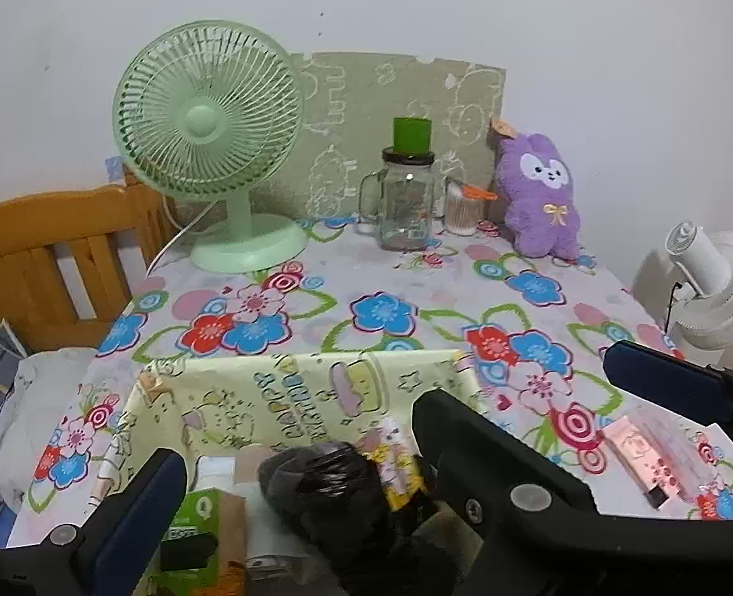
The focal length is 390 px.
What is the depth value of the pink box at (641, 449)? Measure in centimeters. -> 25.8
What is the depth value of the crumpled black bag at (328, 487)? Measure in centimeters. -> 16.0
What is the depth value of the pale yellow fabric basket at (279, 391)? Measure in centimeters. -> 22.2
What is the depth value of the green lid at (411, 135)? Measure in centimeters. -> 48.4
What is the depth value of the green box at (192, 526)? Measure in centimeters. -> 15.6
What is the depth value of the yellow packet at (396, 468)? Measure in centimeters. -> 20.8
